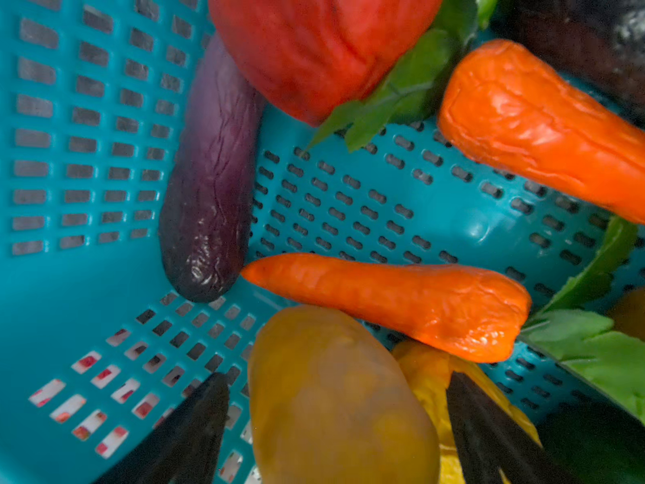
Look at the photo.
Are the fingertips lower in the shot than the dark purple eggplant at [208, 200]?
yes
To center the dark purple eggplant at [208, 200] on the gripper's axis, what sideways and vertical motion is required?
left 5.6 cm, up 4.5 cm
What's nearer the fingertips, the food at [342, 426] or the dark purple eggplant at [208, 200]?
the food
